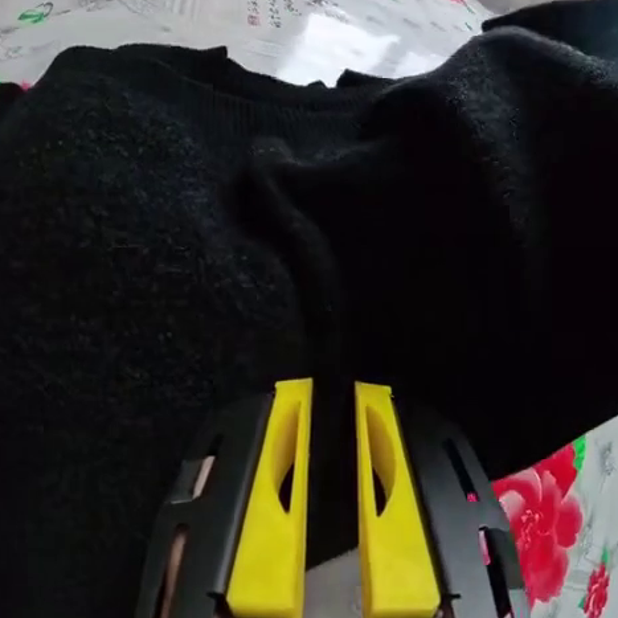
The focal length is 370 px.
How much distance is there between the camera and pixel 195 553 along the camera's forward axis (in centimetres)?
6.1

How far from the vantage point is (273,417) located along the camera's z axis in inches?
3.95

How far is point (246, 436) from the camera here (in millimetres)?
93

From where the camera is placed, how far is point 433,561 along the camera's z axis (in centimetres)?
5.9

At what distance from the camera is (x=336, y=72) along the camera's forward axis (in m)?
0.359

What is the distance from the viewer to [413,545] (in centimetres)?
6.2

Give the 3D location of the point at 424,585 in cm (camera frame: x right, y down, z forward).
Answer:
(2.1, 5.1, 5.4)

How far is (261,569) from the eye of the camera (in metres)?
0.059

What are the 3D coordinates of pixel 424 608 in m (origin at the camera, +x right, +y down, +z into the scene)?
(0.020, 0.052, 0.049)

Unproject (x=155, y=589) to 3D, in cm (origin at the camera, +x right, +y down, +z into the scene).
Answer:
(-3.2, 5.2, 5.5)

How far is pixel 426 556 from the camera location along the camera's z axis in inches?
2.35

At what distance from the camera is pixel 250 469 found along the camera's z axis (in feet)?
0.270
